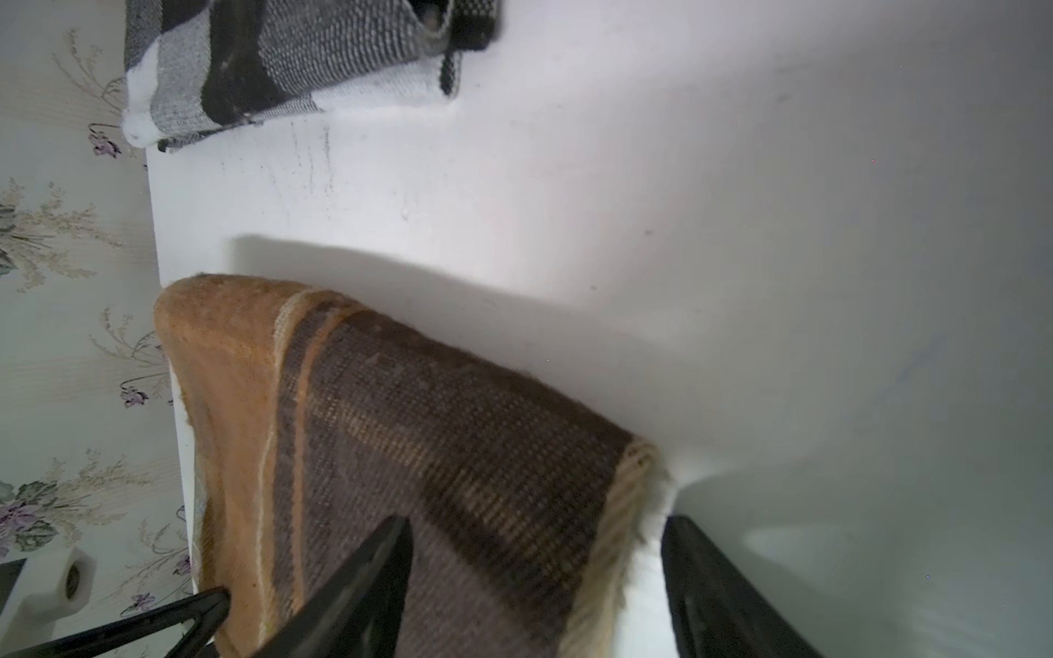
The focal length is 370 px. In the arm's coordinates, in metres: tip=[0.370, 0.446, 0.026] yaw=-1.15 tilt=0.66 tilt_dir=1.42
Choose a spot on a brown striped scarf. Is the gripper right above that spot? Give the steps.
Brown striped scarf: at (352, 423)
Going straight down, the gripper lands at: (531, 537)
Error right in the picture ≈ -0.062 m
Error up in the picture ≈ 0.019 m
Picture right, in the arm's axes = (cos(yaw), sin(yaw)) = (cos(-1.15), sin(-1.15)) = (0.408, -0.913)
Picture up, in the arm's axes = (-sin(yaw), cos(yaw)) = (0.913, 0.408)
Move = error right × picture right + error up × picture up = -0.062 × (0.408, -0.913) + 0.019 × (0.913, 0.408) = (-0.008, 0.064) m
Target = tip + move = (0.370, 0.446) + (-0.008, 0.064) = (0.362, 0.510) m
Distance to move = √((-0.008)² + 0.064²) = 0.064 m
Lined up (within 0.02 m)? 0.064 ≥ 0.02, so no
